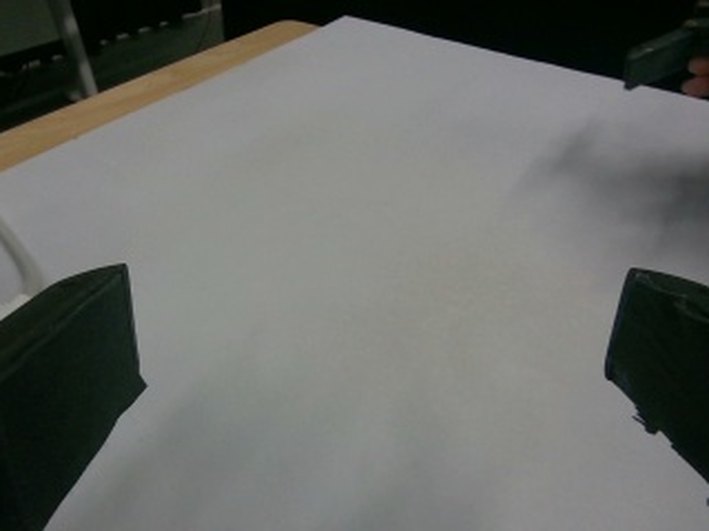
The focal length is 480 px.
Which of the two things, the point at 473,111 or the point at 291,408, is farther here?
the point at 473,111

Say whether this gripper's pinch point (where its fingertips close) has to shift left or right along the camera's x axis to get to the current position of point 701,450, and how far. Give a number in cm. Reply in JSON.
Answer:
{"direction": "right", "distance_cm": 4.9}

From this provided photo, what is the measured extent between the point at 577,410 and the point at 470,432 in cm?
5.4

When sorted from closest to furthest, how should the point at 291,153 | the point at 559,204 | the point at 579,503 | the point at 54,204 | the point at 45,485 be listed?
1. the point at 45,485
2. the point at 579,503
3. the point at 54,204
4. the point at 559,204
5. the point at 291,153

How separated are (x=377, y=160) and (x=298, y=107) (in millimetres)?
108

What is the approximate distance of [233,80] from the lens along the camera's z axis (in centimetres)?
46.0

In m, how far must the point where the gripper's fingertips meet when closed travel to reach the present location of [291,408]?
0.123

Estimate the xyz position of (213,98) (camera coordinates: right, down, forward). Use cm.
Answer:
(-12.9, -15.3, 43.1)

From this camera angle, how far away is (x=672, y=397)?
0.079 metres

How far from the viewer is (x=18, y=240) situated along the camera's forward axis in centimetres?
28.4

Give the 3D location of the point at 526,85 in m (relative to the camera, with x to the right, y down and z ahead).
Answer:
(0.169, -0.179, 0.486)

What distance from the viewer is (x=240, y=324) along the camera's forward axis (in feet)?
0.821

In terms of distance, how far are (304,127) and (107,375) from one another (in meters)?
0.353

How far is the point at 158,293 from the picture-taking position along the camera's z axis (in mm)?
261

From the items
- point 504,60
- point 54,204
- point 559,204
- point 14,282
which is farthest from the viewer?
point 504,60

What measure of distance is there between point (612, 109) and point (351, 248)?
0.316 meters

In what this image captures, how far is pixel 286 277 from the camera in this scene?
0.910ft

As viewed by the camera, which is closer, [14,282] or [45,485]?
[45,485]

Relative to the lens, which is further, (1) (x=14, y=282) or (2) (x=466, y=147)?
(2) (x=466, y=147)

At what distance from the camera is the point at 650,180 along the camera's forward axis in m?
0.373

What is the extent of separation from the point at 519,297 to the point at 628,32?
1.805ft

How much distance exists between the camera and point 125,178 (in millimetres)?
337

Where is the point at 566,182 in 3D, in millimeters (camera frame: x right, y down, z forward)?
(156, -62, 366)

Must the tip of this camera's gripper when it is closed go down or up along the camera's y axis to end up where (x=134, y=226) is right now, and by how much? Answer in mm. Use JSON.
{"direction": "up", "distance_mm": 32}

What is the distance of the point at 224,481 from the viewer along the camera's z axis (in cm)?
19.2

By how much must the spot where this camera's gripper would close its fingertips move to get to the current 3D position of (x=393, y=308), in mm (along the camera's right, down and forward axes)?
(18, 16, 152)

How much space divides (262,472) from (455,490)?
79 millimetres
